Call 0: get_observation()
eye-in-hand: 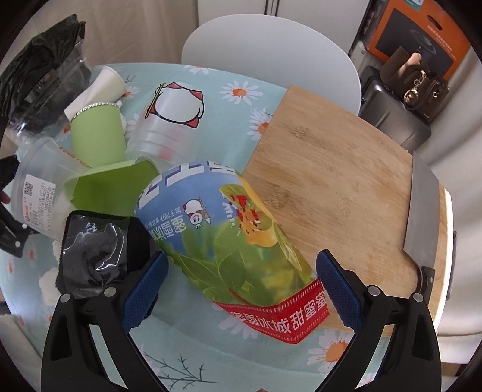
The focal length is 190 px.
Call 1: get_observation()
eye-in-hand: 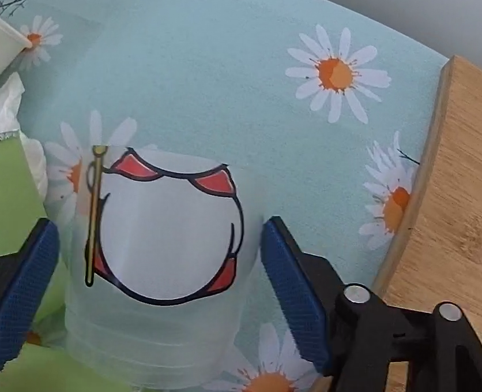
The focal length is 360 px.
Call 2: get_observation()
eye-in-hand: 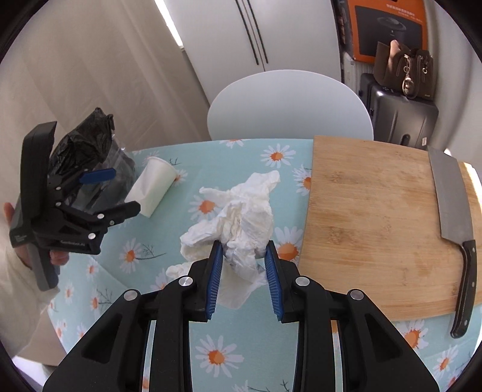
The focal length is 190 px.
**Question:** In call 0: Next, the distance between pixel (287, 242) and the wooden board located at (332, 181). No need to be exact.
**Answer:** 9 cm

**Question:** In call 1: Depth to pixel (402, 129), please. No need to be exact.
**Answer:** About 16 cm.

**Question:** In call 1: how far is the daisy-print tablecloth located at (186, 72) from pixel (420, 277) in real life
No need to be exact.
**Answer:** Close to 15 cm.

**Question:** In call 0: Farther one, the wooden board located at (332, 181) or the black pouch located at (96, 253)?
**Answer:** The wooden board.

